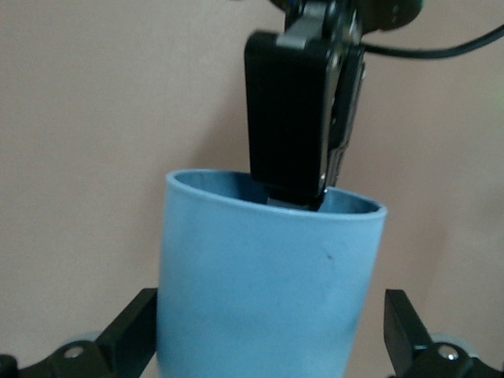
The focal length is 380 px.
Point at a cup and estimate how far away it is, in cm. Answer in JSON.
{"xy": [262, 286], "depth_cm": 11.3}
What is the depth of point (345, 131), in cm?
17.5
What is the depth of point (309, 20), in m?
0.129
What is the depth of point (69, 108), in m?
0.428
